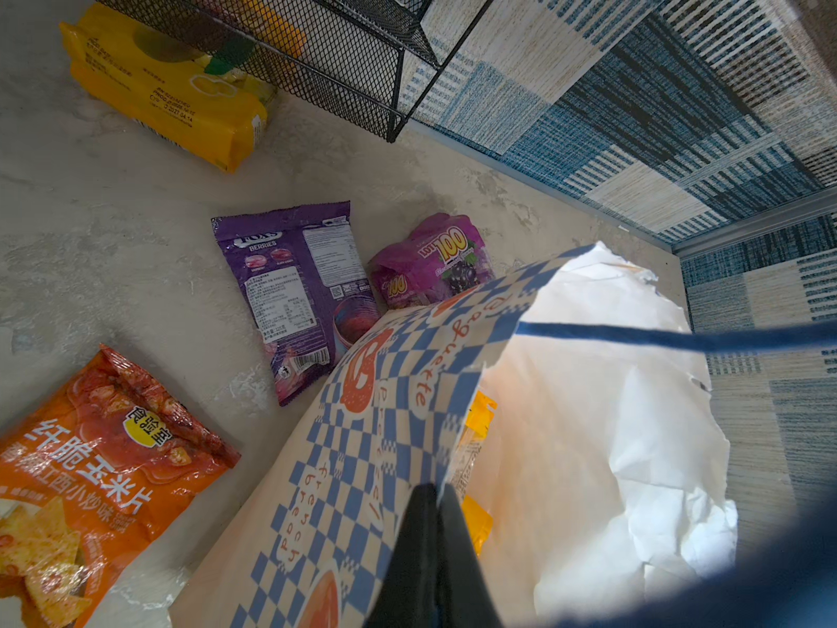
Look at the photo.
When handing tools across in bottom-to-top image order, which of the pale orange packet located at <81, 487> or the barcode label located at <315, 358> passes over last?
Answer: the barcode label
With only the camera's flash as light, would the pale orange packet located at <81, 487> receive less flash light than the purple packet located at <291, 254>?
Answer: no
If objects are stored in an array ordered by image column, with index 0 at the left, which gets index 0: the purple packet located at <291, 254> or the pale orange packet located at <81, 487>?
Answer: the pale orange packet
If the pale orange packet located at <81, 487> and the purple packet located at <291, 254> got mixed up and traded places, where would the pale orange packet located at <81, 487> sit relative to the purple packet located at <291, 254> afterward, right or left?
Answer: right
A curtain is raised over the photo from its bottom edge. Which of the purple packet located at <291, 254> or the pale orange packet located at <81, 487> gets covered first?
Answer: the pale orange packet
